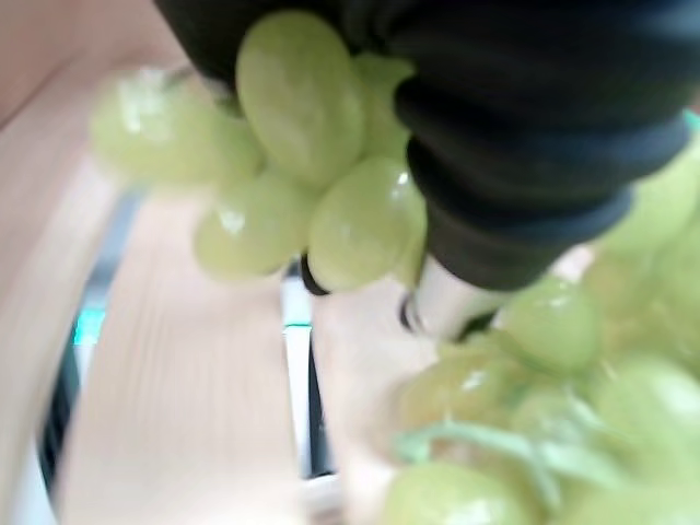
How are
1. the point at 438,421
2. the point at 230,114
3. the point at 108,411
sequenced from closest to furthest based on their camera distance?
the point at 230,114
the point at 438,421
the point at 108,411

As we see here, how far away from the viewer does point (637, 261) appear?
8.4cm

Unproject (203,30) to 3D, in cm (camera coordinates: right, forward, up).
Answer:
(-2.8, 6.2, 4.6)

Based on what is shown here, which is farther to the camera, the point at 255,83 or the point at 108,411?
the point at 108,411

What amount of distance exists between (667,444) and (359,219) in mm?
79

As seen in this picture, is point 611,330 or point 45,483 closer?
point 611,330

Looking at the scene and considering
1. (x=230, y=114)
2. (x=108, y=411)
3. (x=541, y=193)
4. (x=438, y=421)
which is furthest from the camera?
(x=108, y=411)

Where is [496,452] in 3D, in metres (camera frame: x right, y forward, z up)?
(0.036, 0.089, -0.044)

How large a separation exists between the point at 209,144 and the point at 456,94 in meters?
0.051

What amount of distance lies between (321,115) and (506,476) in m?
0.093

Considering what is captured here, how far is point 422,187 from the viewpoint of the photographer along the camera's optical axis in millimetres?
62

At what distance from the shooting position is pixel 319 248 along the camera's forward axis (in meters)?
0.078

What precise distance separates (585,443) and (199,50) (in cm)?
11.7

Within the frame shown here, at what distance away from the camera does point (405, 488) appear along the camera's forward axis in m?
0.077

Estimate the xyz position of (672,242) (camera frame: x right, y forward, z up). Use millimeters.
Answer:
(70, 76, 9)

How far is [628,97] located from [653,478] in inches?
2.88

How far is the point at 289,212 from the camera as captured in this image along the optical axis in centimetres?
7.9

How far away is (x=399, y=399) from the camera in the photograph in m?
0.132

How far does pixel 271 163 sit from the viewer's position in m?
0.076

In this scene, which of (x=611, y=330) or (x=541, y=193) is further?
(x=611, y=330)

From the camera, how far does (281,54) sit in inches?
2.38

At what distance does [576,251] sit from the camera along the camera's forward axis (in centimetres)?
9.0

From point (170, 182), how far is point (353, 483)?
114 millimetres
